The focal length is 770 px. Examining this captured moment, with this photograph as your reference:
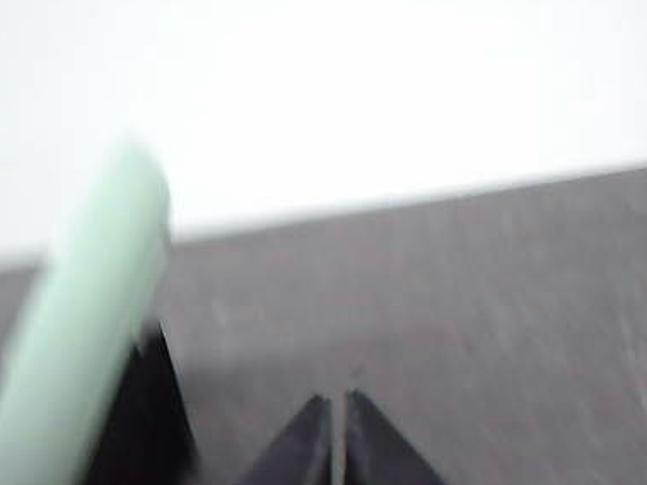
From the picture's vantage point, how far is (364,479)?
0.095m

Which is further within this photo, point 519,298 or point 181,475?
point 519,298

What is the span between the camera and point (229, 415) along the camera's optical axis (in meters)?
0.448

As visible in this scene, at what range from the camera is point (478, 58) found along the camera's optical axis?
0.689 m

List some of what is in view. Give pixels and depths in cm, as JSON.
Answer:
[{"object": "green plate", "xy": [57, 393], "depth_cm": 24.6}]

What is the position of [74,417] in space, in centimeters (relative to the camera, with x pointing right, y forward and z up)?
(-8.2, 25.6, -5.7)

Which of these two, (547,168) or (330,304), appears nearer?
(330,304)

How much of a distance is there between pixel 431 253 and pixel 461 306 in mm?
103

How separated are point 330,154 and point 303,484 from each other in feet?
2.121

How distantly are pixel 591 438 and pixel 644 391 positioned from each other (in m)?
0.050

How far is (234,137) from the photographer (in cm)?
72.8

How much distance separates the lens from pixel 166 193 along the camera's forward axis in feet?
1.028

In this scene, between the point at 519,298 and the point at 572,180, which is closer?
the point at 519,298

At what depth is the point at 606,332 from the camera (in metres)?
0.469

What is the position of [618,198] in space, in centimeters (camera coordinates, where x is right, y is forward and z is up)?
(26.2, 68.1, 3.9)

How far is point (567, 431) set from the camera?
38.5 centimetres

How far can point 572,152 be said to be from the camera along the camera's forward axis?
2.354 ft

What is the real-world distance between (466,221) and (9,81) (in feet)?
1.432
